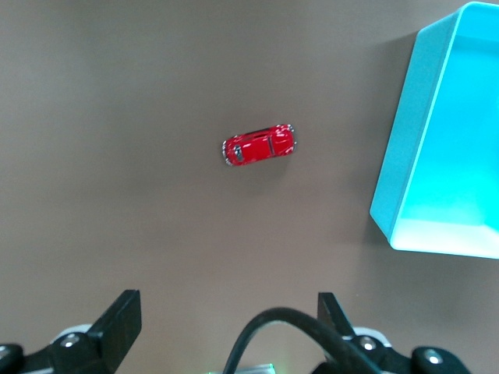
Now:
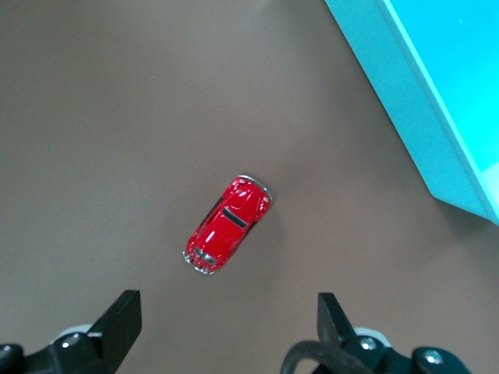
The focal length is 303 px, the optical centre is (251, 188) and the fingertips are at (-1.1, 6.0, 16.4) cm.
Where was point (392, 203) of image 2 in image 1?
[347, 202]
